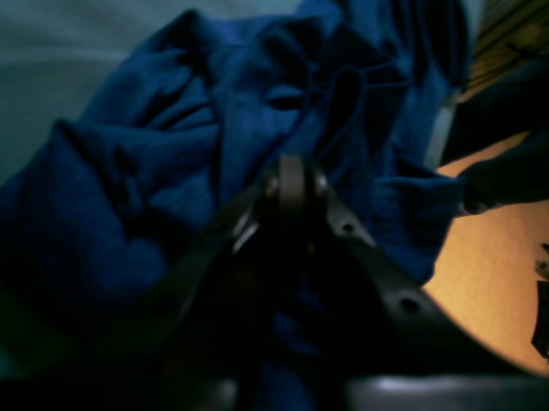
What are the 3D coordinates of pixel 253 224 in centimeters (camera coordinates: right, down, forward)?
(-0.6, 0.6, 9.2)

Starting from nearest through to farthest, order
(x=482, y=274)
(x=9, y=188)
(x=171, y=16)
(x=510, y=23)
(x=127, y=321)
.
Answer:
(x=127, y=321) < (x=9, y=188) < (x=171, y=16) < (x=510, y=23) < (x=482, y=274)

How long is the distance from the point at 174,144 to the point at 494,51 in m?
0.750

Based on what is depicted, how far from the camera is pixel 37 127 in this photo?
0.512 feet

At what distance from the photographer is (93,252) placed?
12.1cm

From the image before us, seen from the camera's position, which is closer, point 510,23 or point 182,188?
point 182,188

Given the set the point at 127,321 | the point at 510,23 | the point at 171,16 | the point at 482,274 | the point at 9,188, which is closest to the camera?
the point at 127,321

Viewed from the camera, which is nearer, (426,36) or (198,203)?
(198,203)

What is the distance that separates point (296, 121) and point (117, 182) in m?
0.091

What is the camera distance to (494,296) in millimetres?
1245

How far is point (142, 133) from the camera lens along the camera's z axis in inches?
5.28

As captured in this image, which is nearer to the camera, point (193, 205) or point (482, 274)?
point (193, 205)

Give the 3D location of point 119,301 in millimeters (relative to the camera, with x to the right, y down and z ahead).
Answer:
(-59, 36, 121)

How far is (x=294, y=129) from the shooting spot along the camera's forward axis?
0.529 ft

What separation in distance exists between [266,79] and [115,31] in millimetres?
93

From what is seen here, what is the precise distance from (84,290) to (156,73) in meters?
0.108

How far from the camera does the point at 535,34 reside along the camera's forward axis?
554 mm

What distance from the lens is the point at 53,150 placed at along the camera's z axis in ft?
0.398

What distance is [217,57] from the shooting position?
0.559ft

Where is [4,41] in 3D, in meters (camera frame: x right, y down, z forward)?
(-0.134, -0.082, 0.161)

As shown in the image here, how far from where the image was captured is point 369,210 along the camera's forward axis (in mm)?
182

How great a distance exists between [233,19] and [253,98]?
0.080 meters

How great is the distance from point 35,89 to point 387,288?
0.187m
